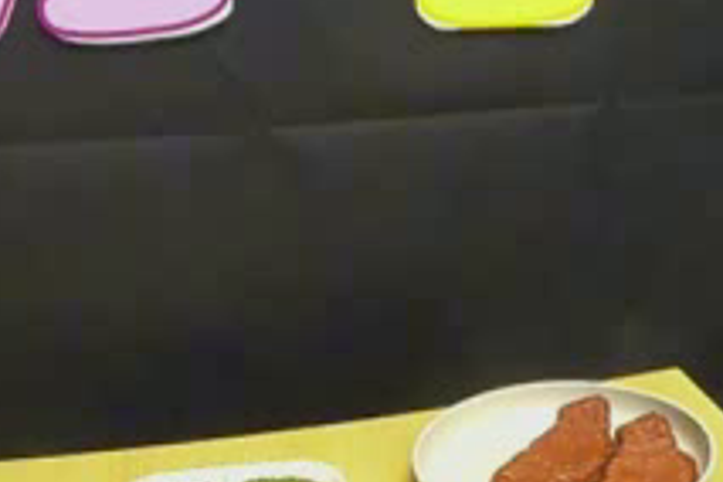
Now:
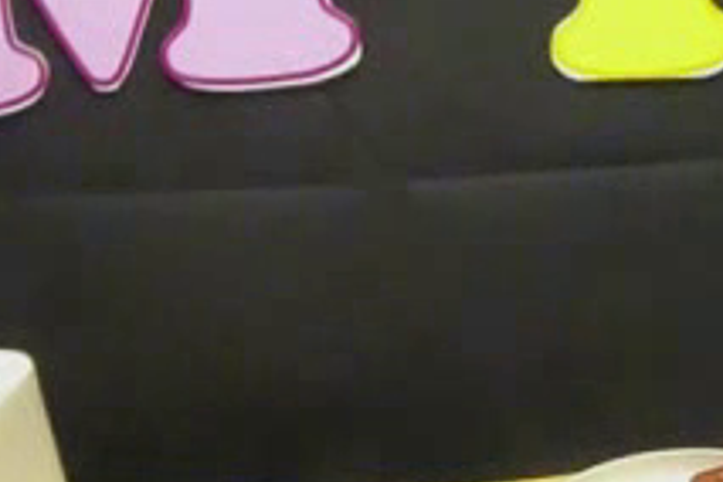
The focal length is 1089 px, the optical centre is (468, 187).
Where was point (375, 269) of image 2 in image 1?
[244, 217]
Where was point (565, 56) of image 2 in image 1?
[429, 6]
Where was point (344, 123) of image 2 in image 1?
[215, 74]
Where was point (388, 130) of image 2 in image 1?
[257, 80]
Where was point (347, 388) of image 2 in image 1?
[221, 333]
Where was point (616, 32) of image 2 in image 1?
out of view
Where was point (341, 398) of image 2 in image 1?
[215, 343]
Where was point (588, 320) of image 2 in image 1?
[450, 262]
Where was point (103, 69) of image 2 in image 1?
out of view
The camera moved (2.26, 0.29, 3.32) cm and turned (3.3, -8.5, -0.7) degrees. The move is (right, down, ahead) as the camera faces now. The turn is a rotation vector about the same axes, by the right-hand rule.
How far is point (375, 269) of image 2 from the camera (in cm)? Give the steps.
Match in image 1: (244, 217)
Lens distortion: too large to triangulate
Estimated depth ≈ 85.5 cm
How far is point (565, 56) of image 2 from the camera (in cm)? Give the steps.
Match in image 1: (429, 6)
Lens distortion: too large to triangulate
Estimated depth ≈ 86.0 cm
